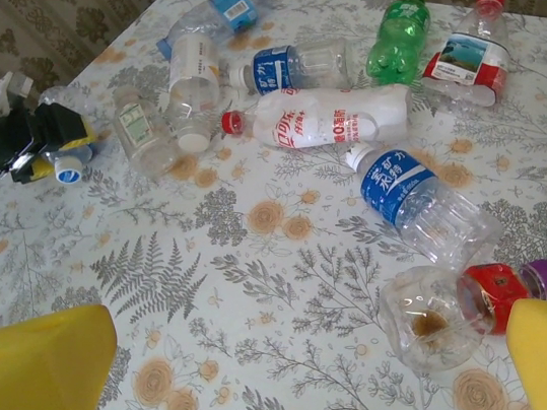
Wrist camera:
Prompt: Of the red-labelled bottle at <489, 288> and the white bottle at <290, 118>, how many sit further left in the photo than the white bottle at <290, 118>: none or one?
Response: none

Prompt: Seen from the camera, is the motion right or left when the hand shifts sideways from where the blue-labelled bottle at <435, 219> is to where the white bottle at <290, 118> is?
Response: left

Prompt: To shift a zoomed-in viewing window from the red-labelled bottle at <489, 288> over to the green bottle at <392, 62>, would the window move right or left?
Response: left

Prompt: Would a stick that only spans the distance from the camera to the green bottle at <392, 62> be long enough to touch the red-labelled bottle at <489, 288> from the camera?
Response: yes

